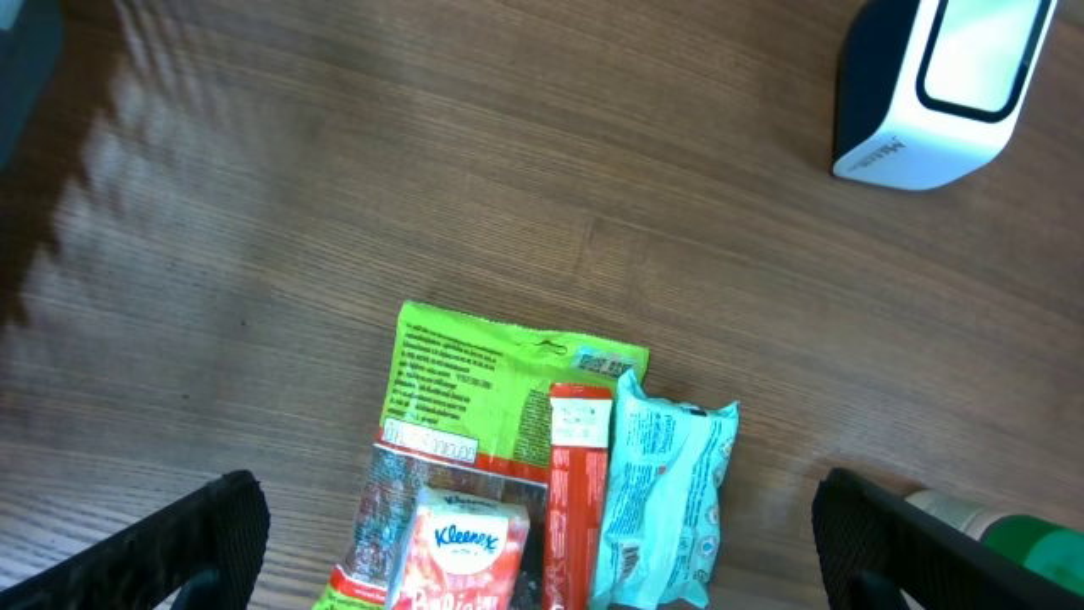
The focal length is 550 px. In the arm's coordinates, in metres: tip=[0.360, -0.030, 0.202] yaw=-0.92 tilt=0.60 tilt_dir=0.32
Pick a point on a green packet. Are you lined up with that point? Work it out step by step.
Green packet: at (476, 366)
Going straight down, the gripper lands at: (460, 412)
Gap right in the picture: about 0.008 m
Gap up in the picture: about 0.023 m
Picture right, in the arm's axes = (cos(yaw), sin(yaw)) = (cos(-0.92), sin(-0.92)) = (0.606, -0.796)
Picture up, in the arm's axes = (-sin(yaw), cos(yaw)) = (0.796, 0.606)
Move = gap right * picture right + gap up * picture up = 0.008 * (0.606, -0.796) + 0.023 * (0.796, 0.606) = (0.023, 0.008) m
New position = tip + move = (0.360, -0.030) + (0.023, 0.008) = (0.383, -0.022) m
Length of the move = sqrt(0.023^2 + 0.008^2) = 0.024 m
Lined up (within 0.02 m)? 0.024 >= 0.02, so no
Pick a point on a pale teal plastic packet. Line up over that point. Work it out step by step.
Pale teal plastic packet: at (671, 446)
Going straight down, the gripper lands at: (460, 412)
Gap right in the picture: about 0.109 m
Gap up in the picture: about -0.018 m
Picture right, in the arm's axes = (cos(yaw), sin(yaw)) = (cos(-0.92), sin(-0.92)) = (0.606, -0.796)
Picture up, in the arm's axes = (-sin(yaw), cos(yaw)) = (0.796, 0.606)
Move = gap right * picture right + gap up * picture up = 0.109 * (0.606, -0.796) + (-0.018) * (0.796, 0.606) = (0.052, -0.098) m
New position = tip + move = (0.360, -0.030) + (0.052, -0.098) = (0.412, -0.128) m
Length of the move = sqrt(0.052^2 + (-0.098)^2) = 0.111 m
Lined up before the move (within 0.02 m)? 0.111 >= 0.02, so no
